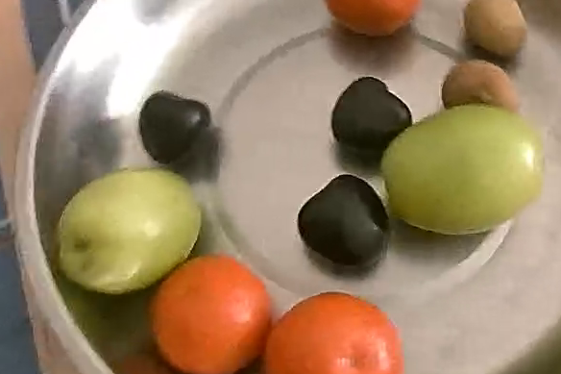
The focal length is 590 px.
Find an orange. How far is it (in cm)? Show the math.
Position in the image: (210, 317)
Opposite edges: (153, 297), (267, 335)
Apparent span = √((267 − 153)² + (335 − 297)²) = 120 px
Physical span ≈ 3.5 cm
Distance = focal length × physical span / apparent span = 590 × 3.5 / 120 = 17.2 cm
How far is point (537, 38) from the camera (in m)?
0.204
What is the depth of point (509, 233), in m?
0.187
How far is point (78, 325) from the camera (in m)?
0.169
